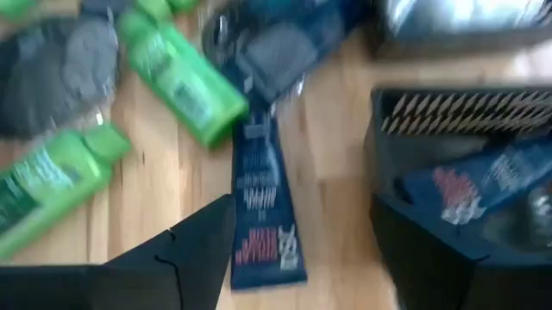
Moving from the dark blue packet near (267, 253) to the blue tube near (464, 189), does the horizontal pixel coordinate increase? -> yes
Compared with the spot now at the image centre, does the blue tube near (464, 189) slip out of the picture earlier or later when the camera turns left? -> earlier
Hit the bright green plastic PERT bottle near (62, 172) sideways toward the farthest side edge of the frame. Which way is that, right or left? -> right
